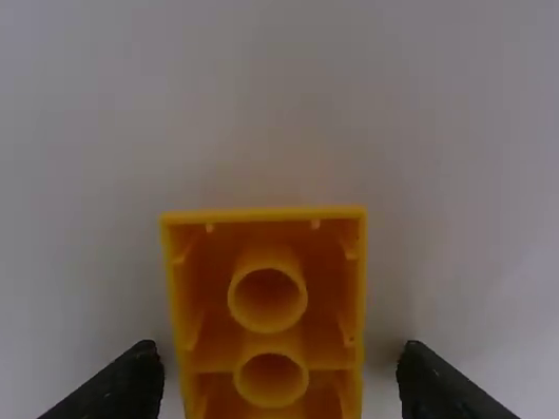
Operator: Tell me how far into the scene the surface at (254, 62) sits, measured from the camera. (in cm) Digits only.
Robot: 7.8
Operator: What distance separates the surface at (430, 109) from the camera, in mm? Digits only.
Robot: 80
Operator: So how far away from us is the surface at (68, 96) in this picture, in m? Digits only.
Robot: 0.080
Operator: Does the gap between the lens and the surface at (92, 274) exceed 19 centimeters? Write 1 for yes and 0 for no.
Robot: 0
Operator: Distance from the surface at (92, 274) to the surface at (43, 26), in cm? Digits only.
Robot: 5.1
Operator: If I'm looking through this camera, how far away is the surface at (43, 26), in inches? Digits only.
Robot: 3.0
